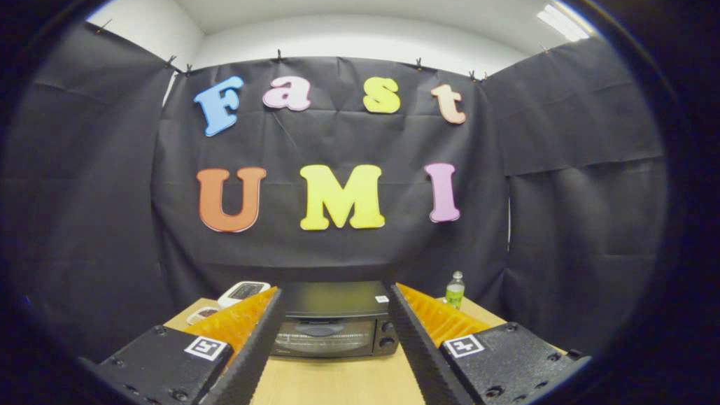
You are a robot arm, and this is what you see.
the camera and the spot at 140,229 less than 1400 mm apart?
[1] No [2] Yes

2

Which object, the spot at 427,55 or the spot at 320,82, has more distance to the camera?
[1] the spot at 427,55 [2] the spot at 320,82

1

the depth at the spot at 421,152?
[1] 1081 mm [2] 529 mm [3] 259 mm [4] 2210 mm

1

For the log: distance between the spot at 140,229 and the spot at 432,159?
[1] 411 mm [2] 618 mm [3] 1401 mm [4] 931 mm

3

How far from the camera would you say the spot at 509,141 is?
[1] 376 mm [2] 1864 mm [3] 1093 mm [4] 641 mm

3

